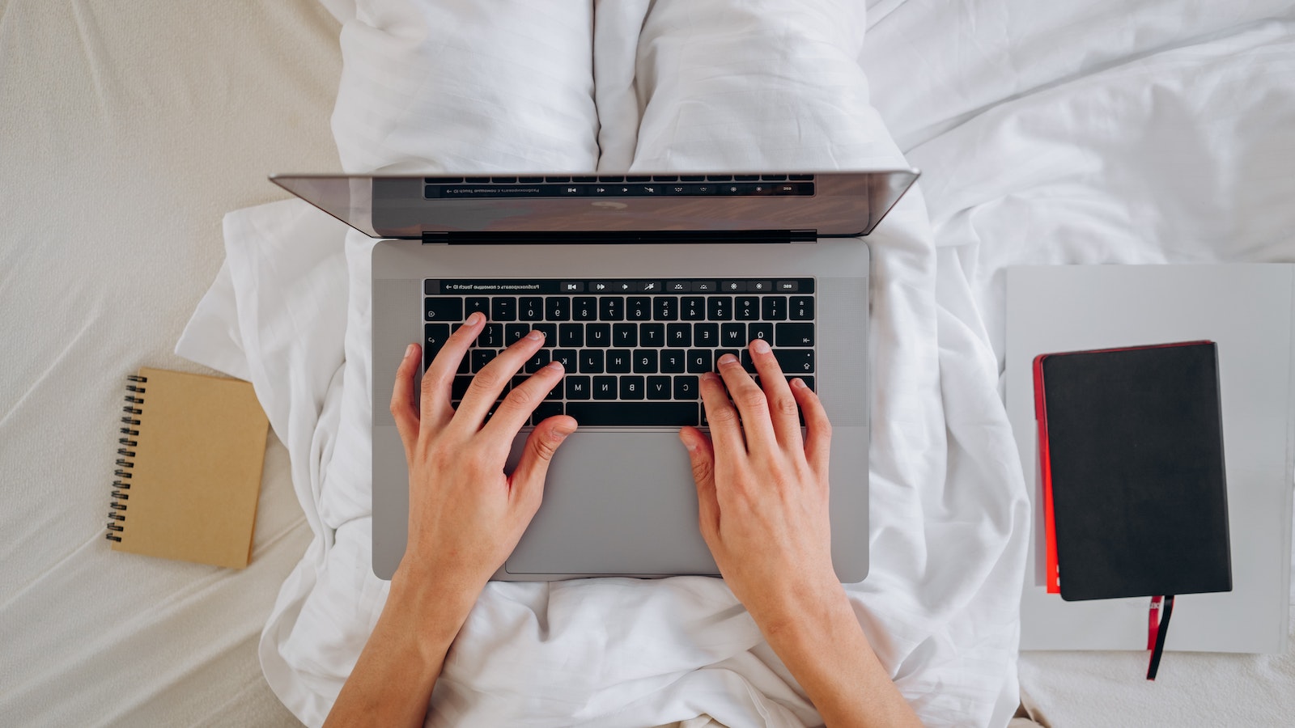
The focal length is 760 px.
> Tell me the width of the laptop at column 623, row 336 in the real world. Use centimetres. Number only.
33.4
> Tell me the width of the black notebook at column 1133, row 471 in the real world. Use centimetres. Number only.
13.2
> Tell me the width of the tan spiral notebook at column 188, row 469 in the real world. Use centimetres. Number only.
11.8
